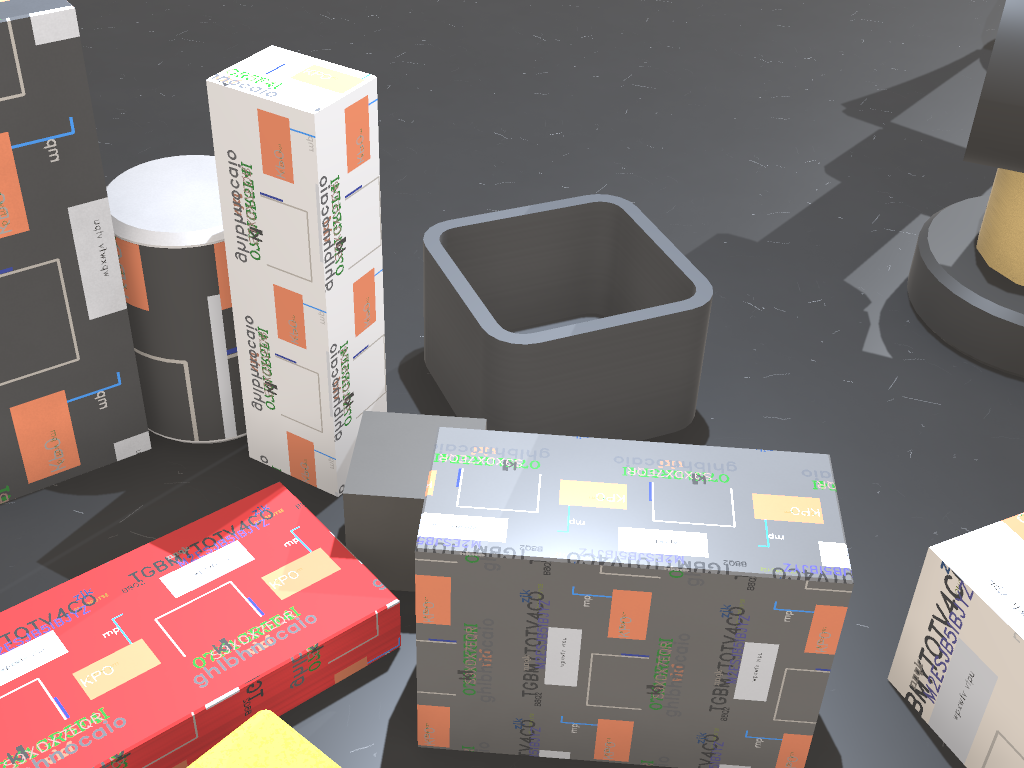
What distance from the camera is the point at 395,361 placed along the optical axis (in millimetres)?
646

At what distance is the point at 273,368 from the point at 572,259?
0.180m

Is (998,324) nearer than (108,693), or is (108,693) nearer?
(108,693)

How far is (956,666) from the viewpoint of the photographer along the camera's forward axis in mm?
456

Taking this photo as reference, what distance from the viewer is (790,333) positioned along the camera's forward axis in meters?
0.677

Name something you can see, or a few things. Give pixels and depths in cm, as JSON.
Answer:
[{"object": "bin", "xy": [557, 288], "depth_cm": 66.2}]

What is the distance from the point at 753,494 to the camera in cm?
43.0

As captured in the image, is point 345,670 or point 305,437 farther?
point 305,437

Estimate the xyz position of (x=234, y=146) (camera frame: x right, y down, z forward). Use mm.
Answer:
(-103, -88, 486)

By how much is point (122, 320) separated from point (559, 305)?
224mm

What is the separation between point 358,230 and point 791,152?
0.416 meters

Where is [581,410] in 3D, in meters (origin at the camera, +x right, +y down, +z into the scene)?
(0.030, 0.012, 0.577)

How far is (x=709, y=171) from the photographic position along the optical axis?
0.814 metres

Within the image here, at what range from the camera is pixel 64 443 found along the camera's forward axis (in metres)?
0.558

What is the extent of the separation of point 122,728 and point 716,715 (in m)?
0.198

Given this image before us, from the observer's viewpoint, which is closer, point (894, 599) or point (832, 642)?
point (832, 642)

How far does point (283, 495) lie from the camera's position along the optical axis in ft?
1.730

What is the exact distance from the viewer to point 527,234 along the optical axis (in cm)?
63.5
